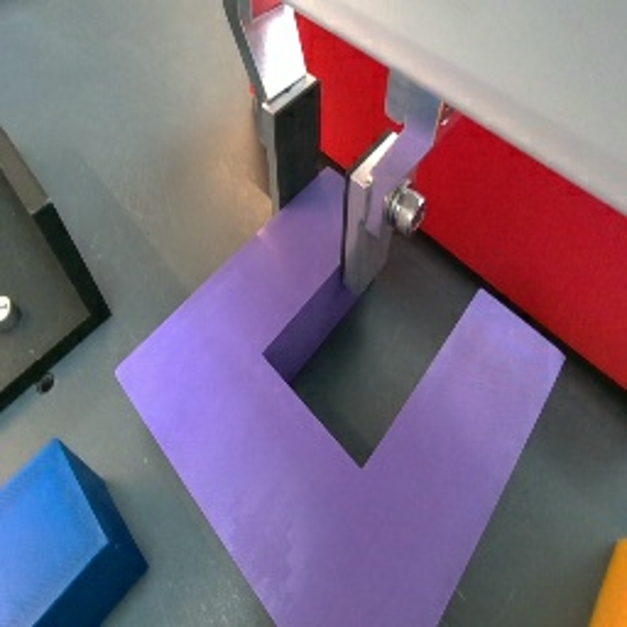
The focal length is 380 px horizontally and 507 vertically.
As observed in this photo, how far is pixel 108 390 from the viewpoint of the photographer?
14.7 cm

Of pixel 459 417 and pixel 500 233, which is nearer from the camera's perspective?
pixel 459 417

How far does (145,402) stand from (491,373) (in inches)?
4.33

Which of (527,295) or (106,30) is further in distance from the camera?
(106,30)

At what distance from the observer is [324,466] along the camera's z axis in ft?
0.360

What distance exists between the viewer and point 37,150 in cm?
21.0

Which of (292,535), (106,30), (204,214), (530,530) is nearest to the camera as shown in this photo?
(292,535)

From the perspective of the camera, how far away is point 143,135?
0.216 m

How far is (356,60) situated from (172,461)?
0.449 feet

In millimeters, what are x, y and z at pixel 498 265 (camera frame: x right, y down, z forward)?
(79, -15, 156)

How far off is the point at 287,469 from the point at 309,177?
92mm

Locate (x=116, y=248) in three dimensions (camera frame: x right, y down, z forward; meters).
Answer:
(-0.089, -0.023, 0.179)

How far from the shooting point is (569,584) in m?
0.118

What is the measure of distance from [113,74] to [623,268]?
0.908 ft

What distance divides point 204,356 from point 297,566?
2.21 inches

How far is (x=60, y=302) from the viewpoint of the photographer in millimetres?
157

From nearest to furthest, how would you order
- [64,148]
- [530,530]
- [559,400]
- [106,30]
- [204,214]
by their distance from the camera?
[530,530], [559,400], [204,214], [64,148], [106,30]

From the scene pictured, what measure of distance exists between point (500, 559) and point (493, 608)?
11 mm

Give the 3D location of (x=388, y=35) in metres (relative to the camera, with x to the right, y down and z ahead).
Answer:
(0.016, -0.041, 0.075)

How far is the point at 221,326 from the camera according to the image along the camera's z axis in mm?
130

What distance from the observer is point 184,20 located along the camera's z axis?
0.900 ft

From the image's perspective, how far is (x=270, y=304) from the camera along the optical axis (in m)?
0.135

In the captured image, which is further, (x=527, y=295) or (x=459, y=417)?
(x=527, y=295)
